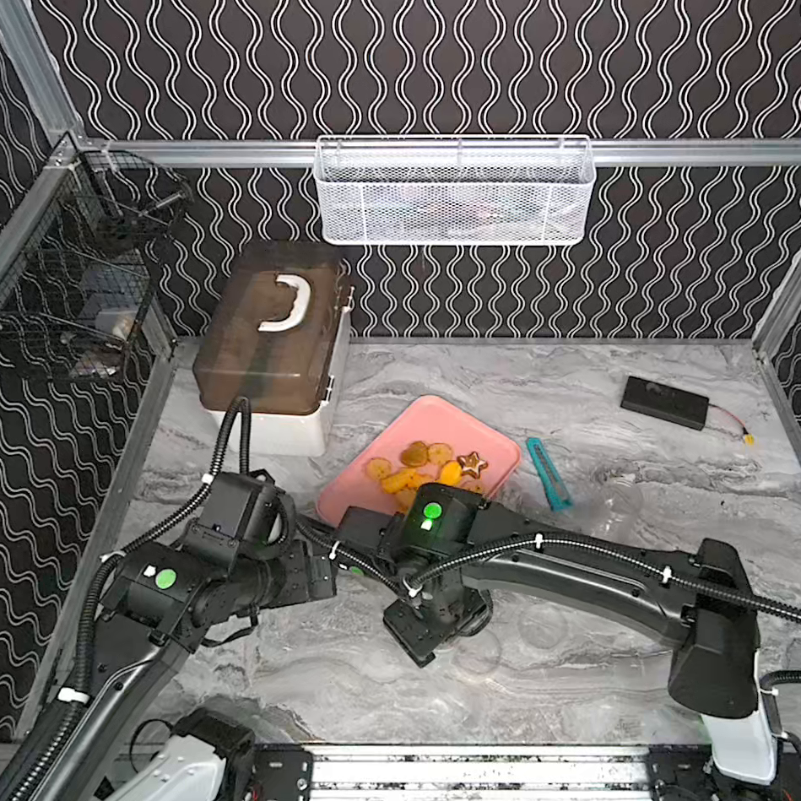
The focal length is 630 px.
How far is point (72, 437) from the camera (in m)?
0.962
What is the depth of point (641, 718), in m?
0.811
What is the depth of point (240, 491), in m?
0.555
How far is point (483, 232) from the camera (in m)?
0.922
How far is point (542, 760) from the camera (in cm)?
78.7
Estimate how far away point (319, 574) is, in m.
0.669
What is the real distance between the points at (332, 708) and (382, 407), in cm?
49.9
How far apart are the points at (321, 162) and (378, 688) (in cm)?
74.6
